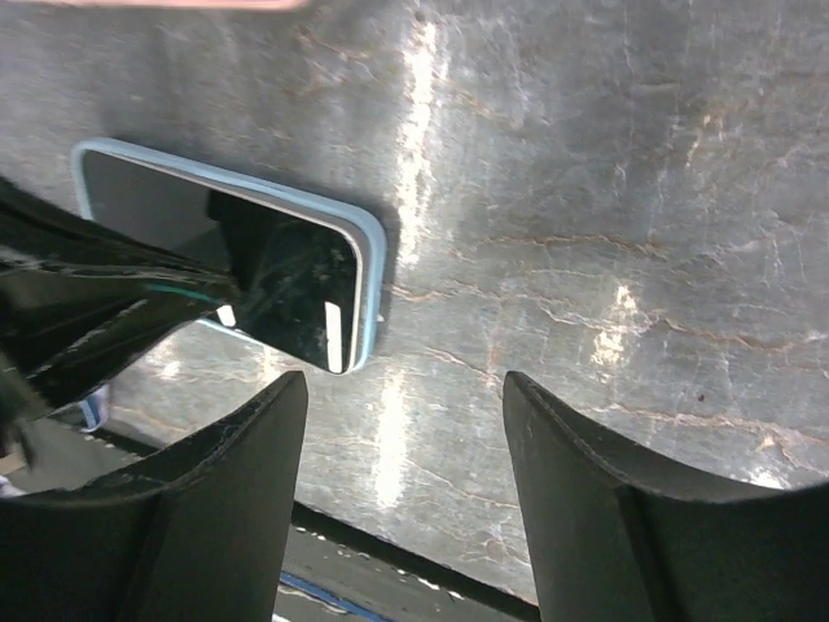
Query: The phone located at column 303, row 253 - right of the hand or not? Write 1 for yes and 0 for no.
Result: 0
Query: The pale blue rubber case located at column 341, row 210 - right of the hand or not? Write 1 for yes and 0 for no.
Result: 0
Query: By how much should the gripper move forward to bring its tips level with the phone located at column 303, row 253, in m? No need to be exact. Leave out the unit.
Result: 0.07
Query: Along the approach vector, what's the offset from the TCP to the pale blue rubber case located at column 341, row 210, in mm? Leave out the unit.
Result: 74
